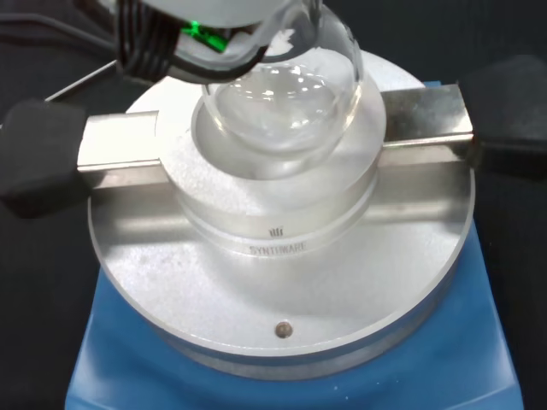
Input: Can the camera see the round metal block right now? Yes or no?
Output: yes
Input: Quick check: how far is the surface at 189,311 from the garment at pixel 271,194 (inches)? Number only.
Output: no garment in view
